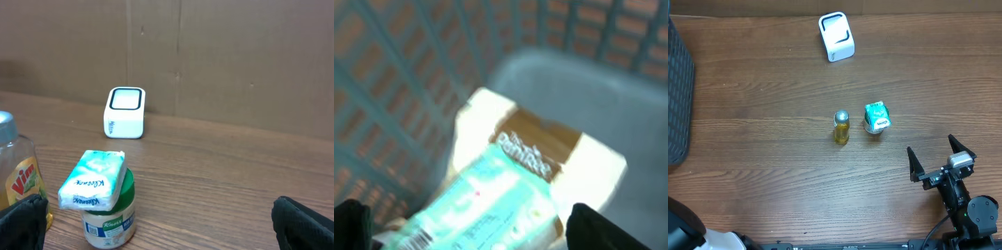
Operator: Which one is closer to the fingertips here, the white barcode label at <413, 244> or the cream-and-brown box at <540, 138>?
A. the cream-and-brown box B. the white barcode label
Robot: B
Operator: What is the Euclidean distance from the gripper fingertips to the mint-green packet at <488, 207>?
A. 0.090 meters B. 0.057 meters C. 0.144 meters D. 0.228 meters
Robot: C
